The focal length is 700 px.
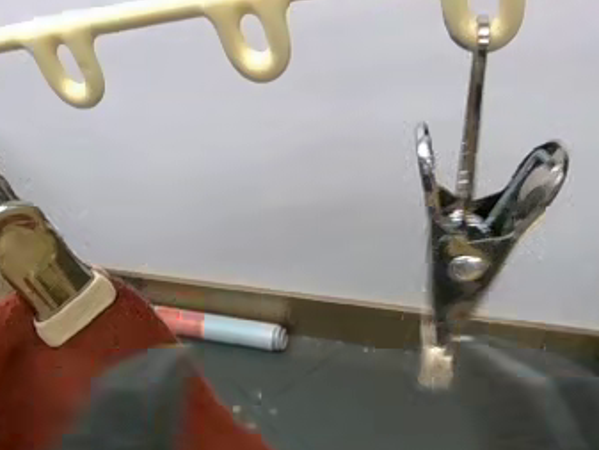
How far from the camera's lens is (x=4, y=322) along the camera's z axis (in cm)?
21.2

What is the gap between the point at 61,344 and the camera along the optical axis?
219 mm

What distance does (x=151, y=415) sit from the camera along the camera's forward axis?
0.250 feet

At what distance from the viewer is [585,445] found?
0.232 feet

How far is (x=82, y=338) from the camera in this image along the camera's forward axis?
8.79 inches

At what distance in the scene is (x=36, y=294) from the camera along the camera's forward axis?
212 mm

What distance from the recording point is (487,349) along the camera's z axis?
0.096 m
